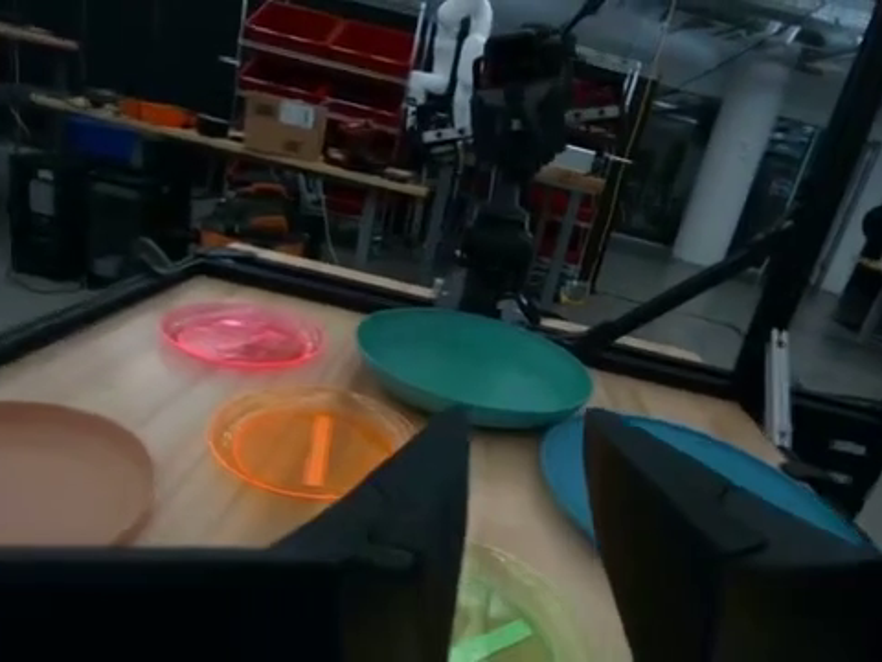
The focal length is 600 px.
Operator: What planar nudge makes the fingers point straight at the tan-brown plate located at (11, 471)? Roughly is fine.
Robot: Left 12in, down 6in
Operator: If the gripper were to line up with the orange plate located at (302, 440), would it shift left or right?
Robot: Left
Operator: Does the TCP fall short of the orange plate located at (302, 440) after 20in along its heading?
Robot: No
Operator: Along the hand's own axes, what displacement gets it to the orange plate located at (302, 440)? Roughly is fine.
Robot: Left 6in, down 7in, forward 12in
